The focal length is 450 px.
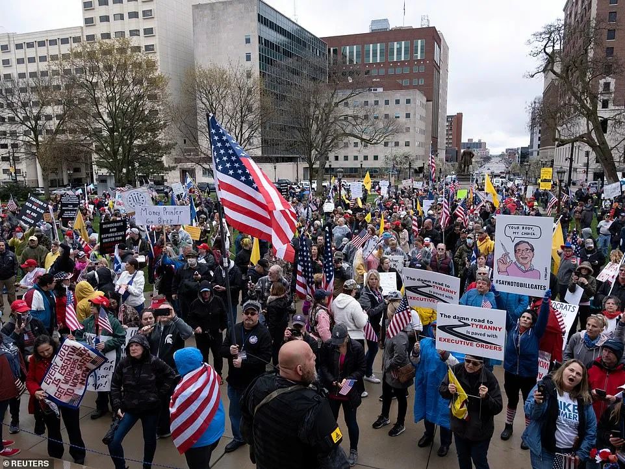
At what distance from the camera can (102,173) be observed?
6969 centimetres

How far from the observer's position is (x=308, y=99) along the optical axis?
42344 mm

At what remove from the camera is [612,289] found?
7.91 metres

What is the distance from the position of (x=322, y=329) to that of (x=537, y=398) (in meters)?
2.76

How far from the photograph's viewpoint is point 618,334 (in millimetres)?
5766

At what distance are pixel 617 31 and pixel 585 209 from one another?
6298 centimetres

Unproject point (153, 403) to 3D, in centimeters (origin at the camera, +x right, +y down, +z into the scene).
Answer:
(-172, 182, 487)

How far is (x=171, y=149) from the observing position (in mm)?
44531

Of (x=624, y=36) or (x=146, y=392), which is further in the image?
(x=624, y=36)

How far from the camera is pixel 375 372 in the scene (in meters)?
7.71

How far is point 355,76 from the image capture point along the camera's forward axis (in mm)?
46344

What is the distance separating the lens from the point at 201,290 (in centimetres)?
689

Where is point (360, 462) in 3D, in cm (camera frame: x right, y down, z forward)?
(57, 269, 531)

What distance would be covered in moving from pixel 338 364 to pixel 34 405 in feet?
12.2

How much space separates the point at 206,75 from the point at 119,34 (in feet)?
167

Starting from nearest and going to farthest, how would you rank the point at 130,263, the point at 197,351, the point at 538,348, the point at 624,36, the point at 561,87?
the point at 197,351
the point at 538,348
the point at 130,263
the point at 561,87
the point at 624,36

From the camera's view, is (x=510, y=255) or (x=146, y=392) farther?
(x=510, y=255)

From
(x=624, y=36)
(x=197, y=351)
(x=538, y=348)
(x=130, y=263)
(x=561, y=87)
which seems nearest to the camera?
(x=197, y=351)

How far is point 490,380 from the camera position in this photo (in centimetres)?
446

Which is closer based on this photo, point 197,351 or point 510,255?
point 197,351

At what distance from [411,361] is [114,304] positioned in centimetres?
432

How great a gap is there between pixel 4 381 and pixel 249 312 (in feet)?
9.56

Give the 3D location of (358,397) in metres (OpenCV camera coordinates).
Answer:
(0.53, 1.88, 5.20)
